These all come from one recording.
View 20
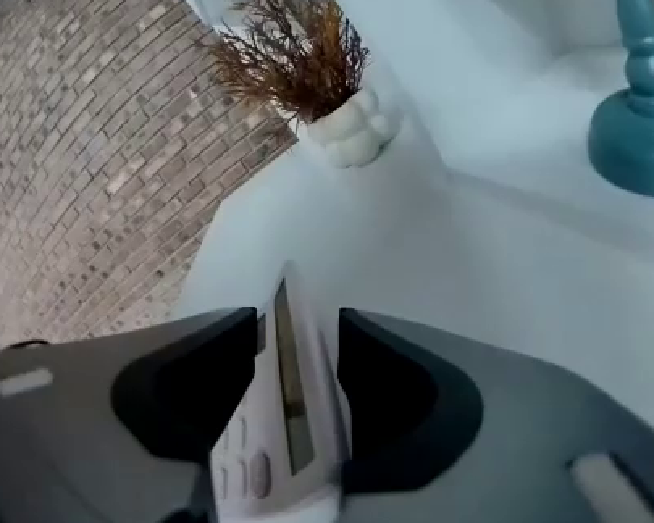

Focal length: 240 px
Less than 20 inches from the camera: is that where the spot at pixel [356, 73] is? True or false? True
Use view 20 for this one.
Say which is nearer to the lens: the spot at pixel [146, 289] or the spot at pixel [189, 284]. The spot at pixel [189, 284]
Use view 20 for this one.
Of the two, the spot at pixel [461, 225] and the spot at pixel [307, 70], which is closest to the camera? The spot at pixel [461, 225]
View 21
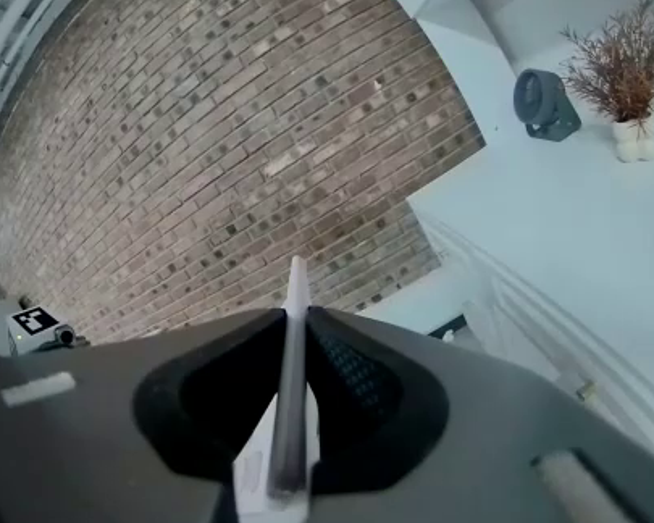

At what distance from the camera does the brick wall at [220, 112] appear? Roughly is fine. Approximately 29 inches
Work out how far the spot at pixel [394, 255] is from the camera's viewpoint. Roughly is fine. Approximately 41 inches
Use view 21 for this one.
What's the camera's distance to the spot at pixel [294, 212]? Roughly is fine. Approximately 37 inches
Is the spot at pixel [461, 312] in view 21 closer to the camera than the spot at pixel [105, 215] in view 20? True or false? False
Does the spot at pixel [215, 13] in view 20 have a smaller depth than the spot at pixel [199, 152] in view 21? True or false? True
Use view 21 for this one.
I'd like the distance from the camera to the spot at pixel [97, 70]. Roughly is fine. Approximately 24 inches
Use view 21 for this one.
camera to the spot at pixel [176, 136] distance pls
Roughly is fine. Approximately 31 inches
